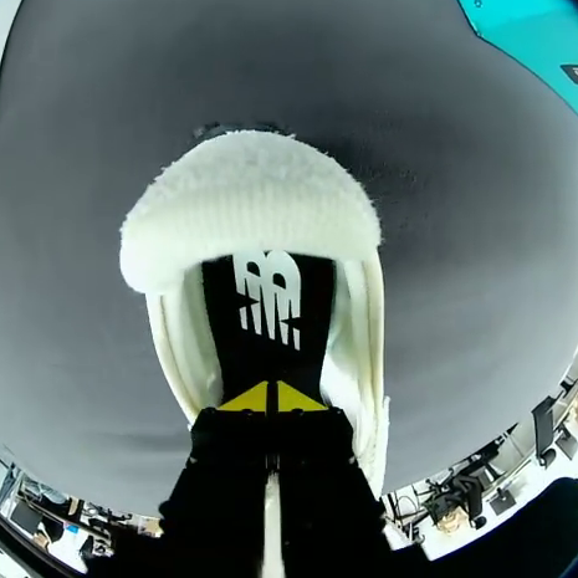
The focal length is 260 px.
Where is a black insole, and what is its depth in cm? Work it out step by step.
Position in the image: (267, 298)
Endpoints: (211, 327), (329, 325)
Span in pixels = √((329 - 211)² + (327 - 325)²) = 118 px
Actual span ≈ 5.8 cm
Distance from the camera = focal length × actual span / span in pixels = 260 × 5.8 / 118 = 12.8 cm
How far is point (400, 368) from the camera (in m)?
0.202
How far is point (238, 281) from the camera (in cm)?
11.7
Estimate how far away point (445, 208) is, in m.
0.148
